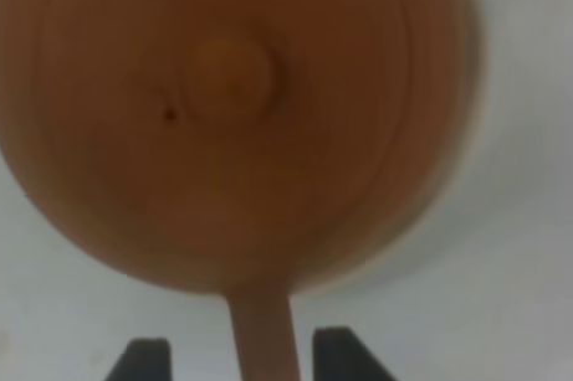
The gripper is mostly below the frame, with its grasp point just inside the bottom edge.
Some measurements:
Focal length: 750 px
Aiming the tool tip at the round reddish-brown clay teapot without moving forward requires one centimetre to the left and four centimetres up.
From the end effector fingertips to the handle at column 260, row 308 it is seven centimetres.
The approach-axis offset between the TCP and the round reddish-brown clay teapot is seven centimetres.
